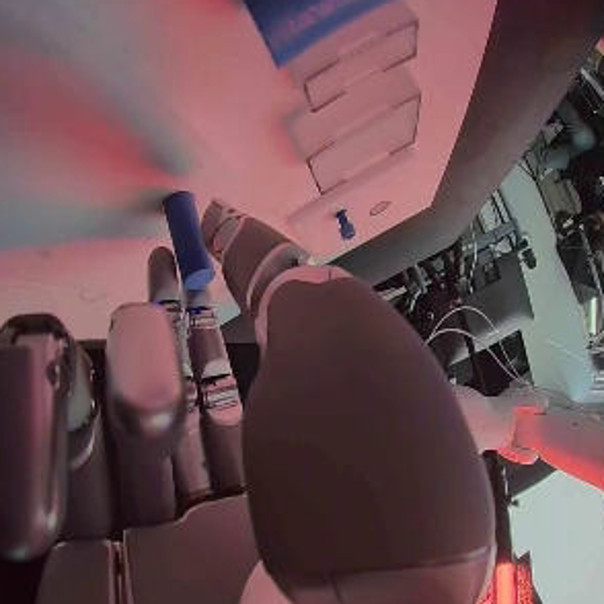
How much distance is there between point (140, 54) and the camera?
7.1 cm

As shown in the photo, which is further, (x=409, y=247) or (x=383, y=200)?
(x=409, y=247)

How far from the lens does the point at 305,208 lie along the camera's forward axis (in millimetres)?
218

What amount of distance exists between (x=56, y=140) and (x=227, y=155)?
8.2 cm

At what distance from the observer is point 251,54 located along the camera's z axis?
0.306 ft

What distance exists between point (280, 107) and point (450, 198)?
1.096 feet

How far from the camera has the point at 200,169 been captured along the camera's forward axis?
0.437ft

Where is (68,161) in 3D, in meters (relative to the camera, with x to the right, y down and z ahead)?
(-0.095, -0.050, 0.084)

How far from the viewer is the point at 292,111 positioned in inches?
5.12

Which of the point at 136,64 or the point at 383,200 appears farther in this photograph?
the point at 383,200

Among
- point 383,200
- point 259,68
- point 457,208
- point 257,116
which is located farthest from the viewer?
point 457,208

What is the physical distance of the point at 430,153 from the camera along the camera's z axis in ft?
0.733

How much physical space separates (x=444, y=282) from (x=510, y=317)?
898mm

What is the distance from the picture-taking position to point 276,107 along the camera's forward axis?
0.123m

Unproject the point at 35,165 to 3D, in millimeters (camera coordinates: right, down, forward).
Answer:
(-105, -48, 74)

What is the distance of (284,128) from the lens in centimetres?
13.8

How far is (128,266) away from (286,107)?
0.135 m

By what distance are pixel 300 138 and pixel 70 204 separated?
117 millimetres

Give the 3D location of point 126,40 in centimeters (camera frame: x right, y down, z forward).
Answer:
(-5.4, -7.1, 6.4)

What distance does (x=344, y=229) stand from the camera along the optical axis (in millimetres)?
232

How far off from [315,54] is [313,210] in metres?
0.121

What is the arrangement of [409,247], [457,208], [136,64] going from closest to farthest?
[136,64]
[457,208]
[409,247]

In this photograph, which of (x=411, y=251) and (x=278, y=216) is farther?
(x=411, y=251)
